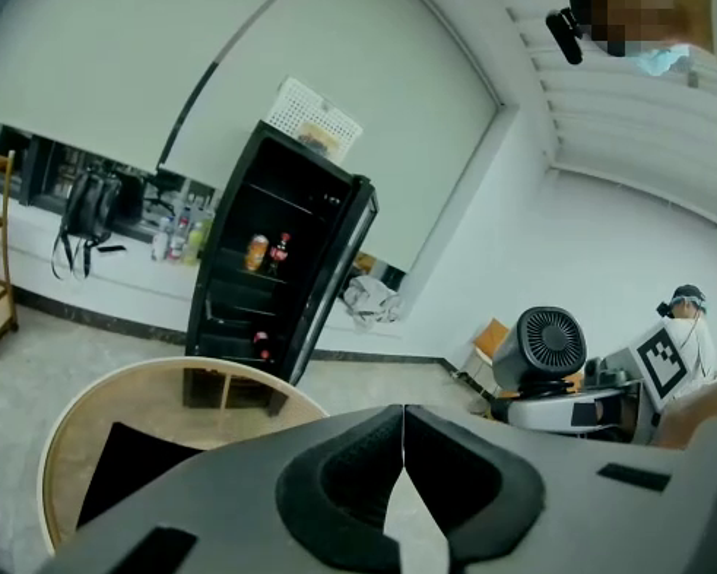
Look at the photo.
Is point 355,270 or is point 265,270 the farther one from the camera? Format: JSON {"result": "point 355,270"}
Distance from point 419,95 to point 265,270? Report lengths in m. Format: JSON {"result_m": 1.46}
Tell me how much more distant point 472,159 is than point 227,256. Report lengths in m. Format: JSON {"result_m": 0.83}
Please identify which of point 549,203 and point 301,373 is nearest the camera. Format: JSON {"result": "point 301,373"}
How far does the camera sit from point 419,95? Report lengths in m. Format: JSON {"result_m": 1.18}
